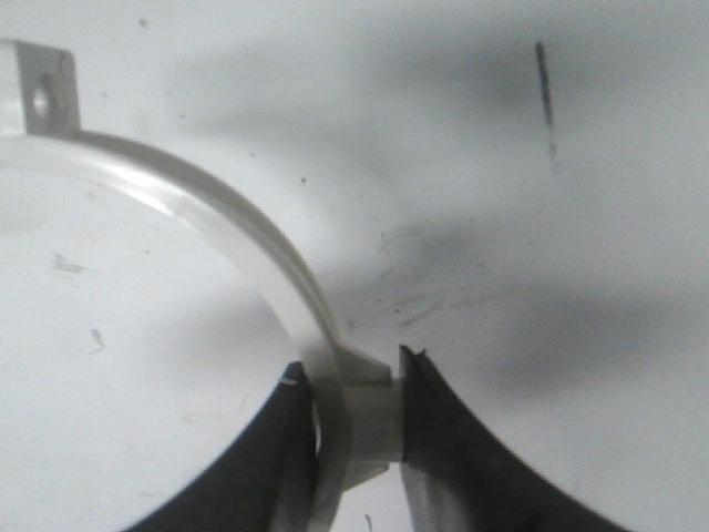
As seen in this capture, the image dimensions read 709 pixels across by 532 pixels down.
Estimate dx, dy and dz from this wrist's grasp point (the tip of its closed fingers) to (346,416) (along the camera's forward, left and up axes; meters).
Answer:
(-0.010, 0.004, 0.000)

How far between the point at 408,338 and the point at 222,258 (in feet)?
0.217

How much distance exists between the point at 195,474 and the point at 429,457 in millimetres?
135

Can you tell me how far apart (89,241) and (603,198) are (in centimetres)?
16.3

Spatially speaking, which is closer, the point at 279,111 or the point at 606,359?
the point at 279,111

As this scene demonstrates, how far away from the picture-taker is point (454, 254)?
0.580ft

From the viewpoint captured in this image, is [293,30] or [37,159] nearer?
[37,159]

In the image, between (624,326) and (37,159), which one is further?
(624,326)

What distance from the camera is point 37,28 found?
158 mm

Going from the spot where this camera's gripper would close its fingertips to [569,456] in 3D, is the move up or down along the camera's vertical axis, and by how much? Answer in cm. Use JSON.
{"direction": "down", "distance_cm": 3.9}

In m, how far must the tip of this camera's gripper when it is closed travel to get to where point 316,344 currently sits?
0.022

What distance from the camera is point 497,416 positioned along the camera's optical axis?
0.188m

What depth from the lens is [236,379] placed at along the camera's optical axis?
7.14 inches

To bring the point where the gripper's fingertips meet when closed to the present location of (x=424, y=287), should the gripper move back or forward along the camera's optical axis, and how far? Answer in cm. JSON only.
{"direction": "forward", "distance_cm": 6.2}

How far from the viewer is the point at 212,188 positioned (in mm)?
101

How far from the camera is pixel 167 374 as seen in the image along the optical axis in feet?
0.591

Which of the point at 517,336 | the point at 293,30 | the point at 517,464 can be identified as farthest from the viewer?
the point at 517,336

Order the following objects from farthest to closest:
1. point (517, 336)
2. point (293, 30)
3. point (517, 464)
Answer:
point (517, 336) > point (293, 30) > point (517, 464)

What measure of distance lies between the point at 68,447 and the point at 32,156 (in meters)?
0.127

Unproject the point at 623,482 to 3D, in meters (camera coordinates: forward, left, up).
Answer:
(0.194, -0.096, -0.081)

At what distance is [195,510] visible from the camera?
0.215ft

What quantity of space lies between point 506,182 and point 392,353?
0.067m

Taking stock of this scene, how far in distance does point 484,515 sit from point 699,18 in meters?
0.168

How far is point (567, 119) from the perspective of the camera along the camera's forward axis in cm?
17.0

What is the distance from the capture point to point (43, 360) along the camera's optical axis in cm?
17.8

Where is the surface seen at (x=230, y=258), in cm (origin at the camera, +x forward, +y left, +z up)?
(9.9, 2.2, -0.1)

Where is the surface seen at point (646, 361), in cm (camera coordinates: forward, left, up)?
(18.7, -10.0, -3.7)
